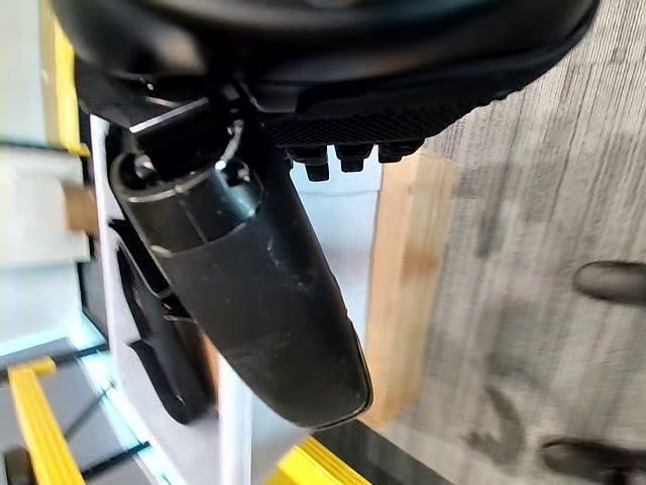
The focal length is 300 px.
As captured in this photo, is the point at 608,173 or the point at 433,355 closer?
the point at 608,173

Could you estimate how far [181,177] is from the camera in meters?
0.061

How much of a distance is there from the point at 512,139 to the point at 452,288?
11.40 inches

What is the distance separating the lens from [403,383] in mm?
678

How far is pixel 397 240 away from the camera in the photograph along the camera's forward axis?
1.787ft

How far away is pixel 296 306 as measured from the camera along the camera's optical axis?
0.260 ft

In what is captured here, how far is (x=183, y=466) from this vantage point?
0.401 meters

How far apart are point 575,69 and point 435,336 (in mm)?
522

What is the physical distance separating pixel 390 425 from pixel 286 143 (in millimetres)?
785

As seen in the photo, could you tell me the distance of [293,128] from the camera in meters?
0.066

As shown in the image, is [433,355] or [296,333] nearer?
[296,333]

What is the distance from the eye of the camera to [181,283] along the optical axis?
7.1 centimetres

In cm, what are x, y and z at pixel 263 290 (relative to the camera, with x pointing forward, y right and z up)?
(7.5, -1.4, -1.0)

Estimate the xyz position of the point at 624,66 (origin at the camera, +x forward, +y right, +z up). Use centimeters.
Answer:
(45.5, 45.8, 27.8)

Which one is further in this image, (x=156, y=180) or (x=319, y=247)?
(x=319, y=247)

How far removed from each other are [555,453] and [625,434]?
0.110 meters

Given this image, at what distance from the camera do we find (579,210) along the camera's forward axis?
0.497 meters

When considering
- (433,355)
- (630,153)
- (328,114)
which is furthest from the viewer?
(433,355)

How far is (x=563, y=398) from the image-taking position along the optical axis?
1.691 feet

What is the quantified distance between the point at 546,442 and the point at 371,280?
0.420m

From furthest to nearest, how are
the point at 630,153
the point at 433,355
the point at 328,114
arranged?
the point at 433,355, the point at 630,153, the point at 328,114

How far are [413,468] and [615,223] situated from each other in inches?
24.34

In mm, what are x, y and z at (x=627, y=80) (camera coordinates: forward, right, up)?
(453, 461, 256)
